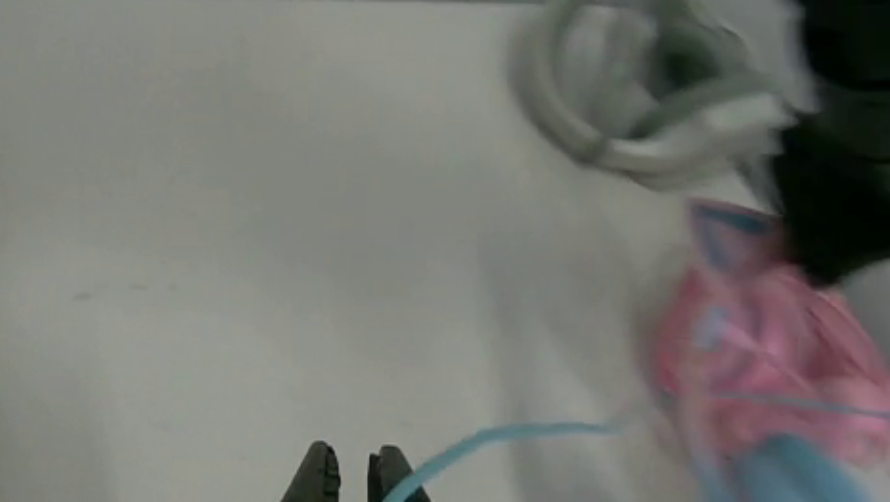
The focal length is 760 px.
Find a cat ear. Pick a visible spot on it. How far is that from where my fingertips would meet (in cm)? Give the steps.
Where the fingertips would meet: at (353, 461), depth ≈ 14.9 cm
Cat ear: at (739, 242), depth ≈ 35.1 cm
Forward = object depth - fingertip depth = 35.1 - 14.9 = 20.2 cm
Right of the fingertips ≈ 17.9 cm
Down from the fingertips ≈ -7.0 cm
Straight-line distance = √(forward² + right² + down²) = √(20.2² + 17.9² + (-7.0)²) = 27.9 cm
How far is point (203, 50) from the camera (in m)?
0.567
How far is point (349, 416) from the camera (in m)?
0.462
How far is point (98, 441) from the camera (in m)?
0.413
